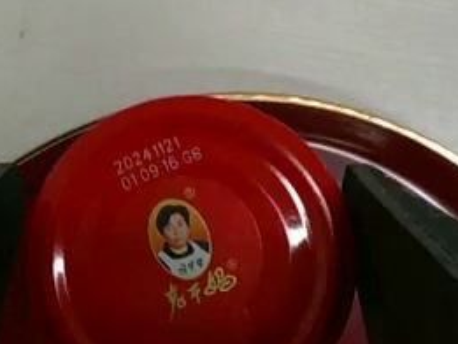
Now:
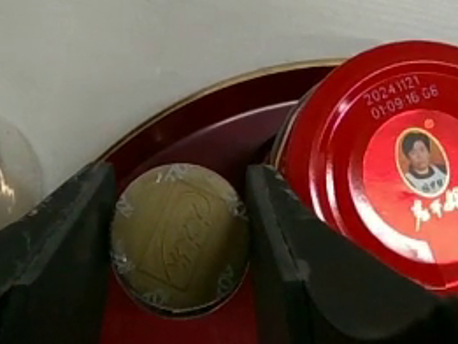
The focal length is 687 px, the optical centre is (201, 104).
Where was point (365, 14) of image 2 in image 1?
[230, 42]
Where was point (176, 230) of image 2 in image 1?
out of view
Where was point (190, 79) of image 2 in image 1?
[43, 127]
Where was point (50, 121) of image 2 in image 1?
out of view
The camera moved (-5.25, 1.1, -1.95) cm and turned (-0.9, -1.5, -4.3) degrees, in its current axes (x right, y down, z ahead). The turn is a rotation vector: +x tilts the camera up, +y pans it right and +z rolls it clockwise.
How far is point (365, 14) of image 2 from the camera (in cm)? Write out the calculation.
Match in image 1: (230, 42)
Lens distortion: small
With the camera's turn undone = (230, 42) rotated by (0.9, 1.5, 4.3) degrees = (253, 34)
Shift in x = 253 − 365 = -112 px
Pixels from centre = 253 − 201 = 52 px
Depth = (focal length × move right − pixels from centre × move ahead) ÷ shift = (687 × (-5.25) − 52 × (-1.95)) ÷ (-112) = (-3606.75 − (-101.4)) ÷ (-112) = -3505.35 ÷ (-112) = 31.3 cm
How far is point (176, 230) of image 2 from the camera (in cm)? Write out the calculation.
Match in image 1: out of view, so can't triangulate
Estimated depth ≈ 13.4 cm
